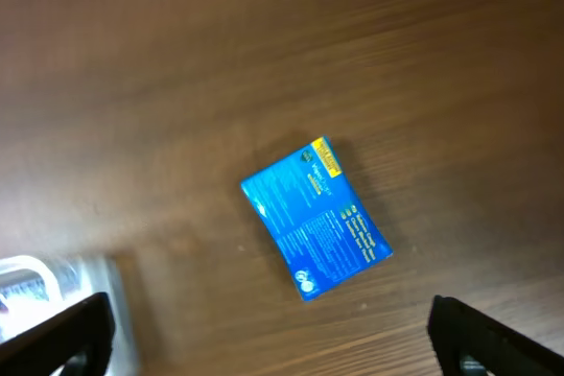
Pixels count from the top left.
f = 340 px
1. Current distance from fingertips to the blue lozenge box near column 300, row 193?
a: 347 millimetres
b: 96 millimetres
c: 182 millimetres
c
